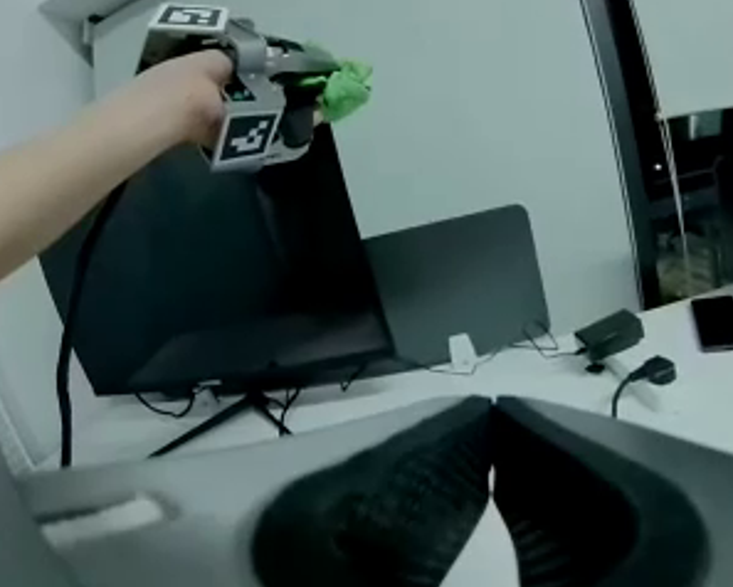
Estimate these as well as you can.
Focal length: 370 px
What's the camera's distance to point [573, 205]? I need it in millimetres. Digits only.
689

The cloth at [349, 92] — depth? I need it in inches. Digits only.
14.5

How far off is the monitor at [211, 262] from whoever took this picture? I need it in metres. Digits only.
0.542

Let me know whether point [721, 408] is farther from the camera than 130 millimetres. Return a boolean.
True

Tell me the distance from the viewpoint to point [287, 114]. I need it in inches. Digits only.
14.0

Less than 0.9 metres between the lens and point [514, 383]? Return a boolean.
True

